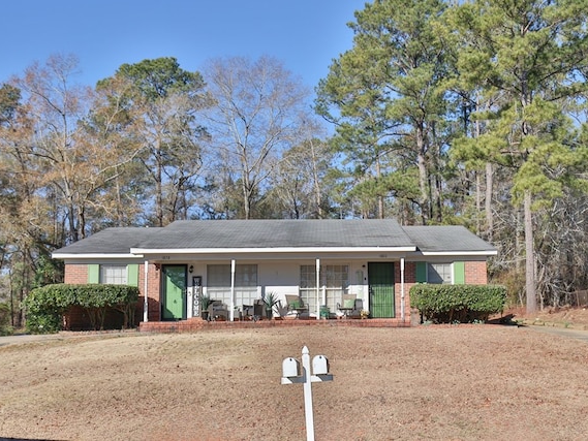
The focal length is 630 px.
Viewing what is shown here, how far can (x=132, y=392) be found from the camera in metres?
9.42

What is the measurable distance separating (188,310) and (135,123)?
58.7 feet

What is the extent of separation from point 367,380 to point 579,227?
2399cm

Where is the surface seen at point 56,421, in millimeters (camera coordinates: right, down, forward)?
(-3089, 2619, 8229)

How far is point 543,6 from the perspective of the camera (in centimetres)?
2405

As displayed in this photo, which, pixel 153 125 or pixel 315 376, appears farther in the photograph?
pixel 153 125

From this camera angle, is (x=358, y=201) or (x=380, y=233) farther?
(x=358, y=201)

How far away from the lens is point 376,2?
33.9m

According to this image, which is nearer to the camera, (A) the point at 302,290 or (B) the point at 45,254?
(A) the point at 302,290

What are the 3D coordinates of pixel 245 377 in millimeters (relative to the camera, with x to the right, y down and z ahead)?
(-779, 2519, 10149)

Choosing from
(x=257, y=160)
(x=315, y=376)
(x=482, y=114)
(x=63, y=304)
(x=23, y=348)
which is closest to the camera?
(x=315, y=376)

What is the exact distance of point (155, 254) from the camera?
65.1 ft

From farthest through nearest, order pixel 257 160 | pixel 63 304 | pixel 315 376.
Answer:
1. pixel 257 160
2. pixel 63 304
3. pixel 315 376

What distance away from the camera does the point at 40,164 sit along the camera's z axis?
114ft

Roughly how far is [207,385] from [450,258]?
13.4 meters

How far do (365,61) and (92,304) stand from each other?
20471 mm

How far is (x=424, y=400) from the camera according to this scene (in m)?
8.58

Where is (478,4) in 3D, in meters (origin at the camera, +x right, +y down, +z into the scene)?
(7.27, -8.48, 24.85)

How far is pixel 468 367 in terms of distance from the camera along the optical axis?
419 inches

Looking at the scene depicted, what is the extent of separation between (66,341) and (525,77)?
19.5 m

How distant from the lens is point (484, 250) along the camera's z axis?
20917 mm

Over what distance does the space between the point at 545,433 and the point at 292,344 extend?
641cm

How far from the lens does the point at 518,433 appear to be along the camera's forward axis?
24.0ft
